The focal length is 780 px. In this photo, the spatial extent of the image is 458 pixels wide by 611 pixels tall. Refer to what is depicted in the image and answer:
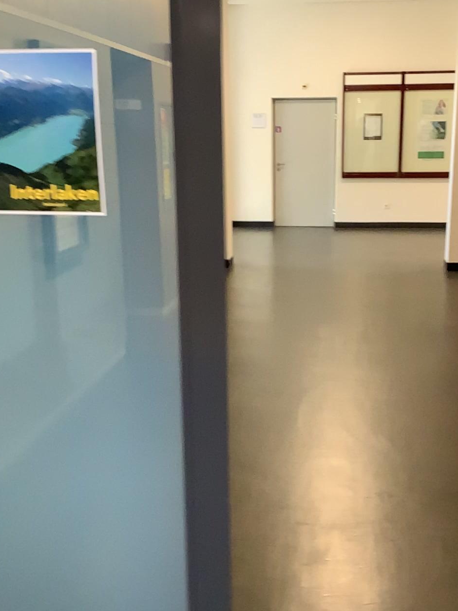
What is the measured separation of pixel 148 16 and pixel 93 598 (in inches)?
46.3

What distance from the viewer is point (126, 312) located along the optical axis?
5.00 feet

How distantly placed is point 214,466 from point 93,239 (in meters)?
0.49

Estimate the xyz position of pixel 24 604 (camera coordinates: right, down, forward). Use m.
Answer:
(-0.44, 0.65, 1.71)

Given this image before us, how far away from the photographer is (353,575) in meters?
2.75

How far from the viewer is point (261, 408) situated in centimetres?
438

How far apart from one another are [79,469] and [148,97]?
2.49 feet

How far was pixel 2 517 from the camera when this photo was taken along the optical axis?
1.68 meters

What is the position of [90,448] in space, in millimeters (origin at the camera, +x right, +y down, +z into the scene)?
(-282, 290, 1605)

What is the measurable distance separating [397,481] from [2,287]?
242 cm

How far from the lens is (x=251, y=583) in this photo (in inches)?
108

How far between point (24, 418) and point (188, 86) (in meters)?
0.75

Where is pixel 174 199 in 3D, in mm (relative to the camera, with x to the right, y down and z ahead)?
(-96, -187, 1385)

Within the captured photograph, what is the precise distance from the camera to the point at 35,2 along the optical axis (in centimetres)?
143

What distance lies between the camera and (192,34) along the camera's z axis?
1346 mm

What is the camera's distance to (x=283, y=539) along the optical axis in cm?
303

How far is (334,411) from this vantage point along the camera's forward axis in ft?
14.2
